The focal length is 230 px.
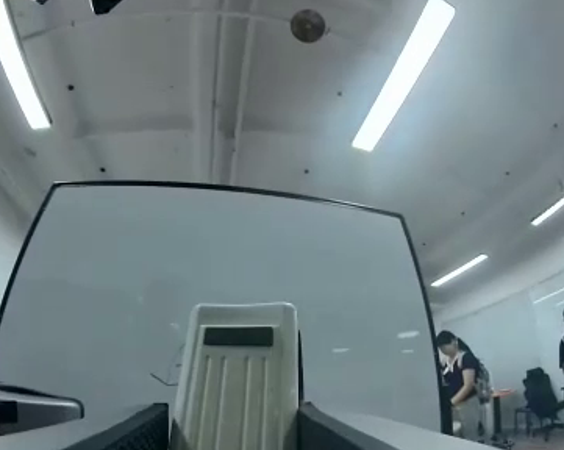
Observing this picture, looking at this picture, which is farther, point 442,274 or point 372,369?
point 442,274

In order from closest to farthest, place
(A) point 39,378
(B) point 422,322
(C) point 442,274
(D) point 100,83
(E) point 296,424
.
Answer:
(E) point 296,424
(A) point 39,378
(B) point 422,322
(D) point 100,83
(C) point 442,274

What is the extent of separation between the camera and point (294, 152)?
2841mm

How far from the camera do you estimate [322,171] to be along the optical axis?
310.0cm

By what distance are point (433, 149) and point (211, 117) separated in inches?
104.97

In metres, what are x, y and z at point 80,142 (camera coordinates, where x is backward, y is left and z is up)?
(-2.065, 2.125, 1.038)

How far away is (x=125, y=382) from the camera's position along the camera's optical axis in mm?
343

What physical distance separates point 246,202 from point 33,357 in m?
0.698

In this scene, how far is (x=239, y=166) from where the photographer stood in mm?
2872

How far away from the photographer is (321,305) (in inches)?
22.50

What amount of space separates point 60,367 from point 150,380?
8.77 inches

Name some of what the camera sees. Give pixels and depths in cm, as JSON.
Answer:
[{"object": "eraser", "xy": [235, 427], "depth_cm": 7.4}]

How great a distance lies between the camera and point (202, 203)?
2.181 feet

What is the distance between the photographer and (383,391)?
1.568ft

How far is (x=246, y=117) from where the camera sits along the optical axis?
241.4cm

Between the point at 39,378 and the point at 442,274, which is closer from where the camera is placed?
the point at 39,378

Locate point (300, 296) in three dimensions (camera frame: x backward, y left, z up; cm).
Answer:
(-57.2, -5.0, -17.4)

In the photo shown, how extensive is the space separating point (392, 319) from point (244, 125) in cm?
238.1
